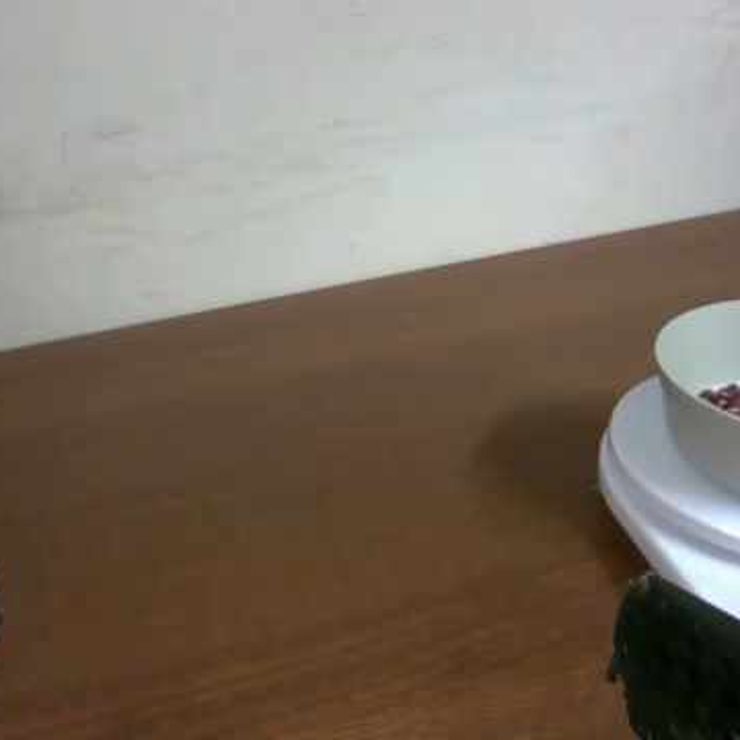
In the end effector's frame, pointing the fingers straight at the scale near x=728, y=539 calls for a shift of 0.17 meters to the right and 0.11 meters down.
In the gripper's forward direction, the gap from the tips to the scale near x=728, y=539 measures 0.14 meters.
